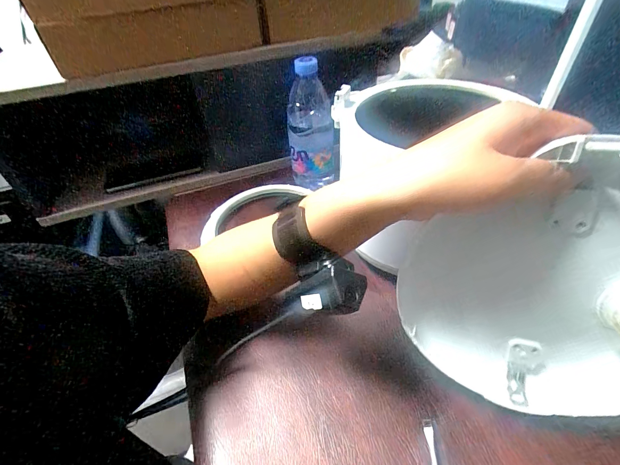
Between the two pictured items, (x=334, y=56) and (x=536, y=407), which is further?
(x=334, y=56)

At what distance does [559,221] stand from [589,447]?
0.21 meters

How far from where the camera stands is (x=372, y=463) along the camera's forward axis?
0.27m

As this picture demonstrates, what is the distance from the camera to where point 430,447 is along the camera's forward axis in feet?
0.90

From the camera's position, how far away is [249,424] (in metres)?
0.30

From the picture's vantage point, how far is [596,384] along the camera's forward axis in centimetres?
25.8

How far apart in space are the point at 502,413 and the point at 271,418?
0.682 feet

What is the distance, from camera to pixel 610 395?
251 mm

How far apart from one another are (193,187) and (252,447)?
16.52 inches

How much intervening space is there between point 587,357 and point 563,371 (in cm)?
2.2

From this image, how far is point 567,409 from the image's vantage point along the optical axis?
10.34 inches

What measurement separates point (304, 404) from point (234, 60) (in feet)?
1.61

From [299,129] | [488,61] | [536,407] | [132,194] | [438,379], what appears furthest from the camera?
[488,61]

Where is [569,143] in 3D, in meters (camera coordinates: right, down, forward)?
(0.147, -0.050, 0.183)

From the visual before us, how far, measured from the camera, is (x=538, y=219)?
0.22 metres

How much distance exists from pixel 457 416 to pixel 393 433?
0.06 m

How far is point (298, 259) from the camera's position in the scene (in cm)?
26.1

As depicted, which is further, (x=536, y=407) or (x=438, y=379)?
(x=438, y=379)

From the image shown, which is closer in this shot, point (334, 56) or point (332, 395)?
point (332, 395)

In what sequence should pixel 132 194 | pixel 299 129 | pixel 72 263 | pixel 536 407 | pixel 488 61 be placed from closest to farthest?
pixel 72 263 → pixel 536 407 → pixel 299 129 → pixel 132 194 → pixel 488 61

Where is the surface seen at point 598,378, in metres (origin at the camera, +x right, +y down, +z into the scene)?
(0.230, 0.117, 0.258)

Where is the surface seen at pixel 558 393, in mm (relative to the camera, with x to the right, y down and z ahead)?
(207, 134, 270)

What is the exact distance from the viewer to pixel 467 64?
77.8cm
